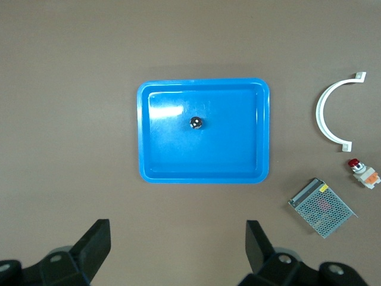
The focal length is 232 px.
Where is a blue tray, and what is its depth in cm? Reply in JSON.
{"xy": [202, 83], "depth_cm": 57.5}
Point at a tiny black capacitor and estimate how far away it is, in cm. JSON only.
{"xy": [195, 123], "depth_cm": 56.4}
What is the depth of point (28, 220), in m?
0.67
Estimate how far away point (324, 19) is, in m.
0.57
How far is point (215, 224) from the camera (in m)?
0.63
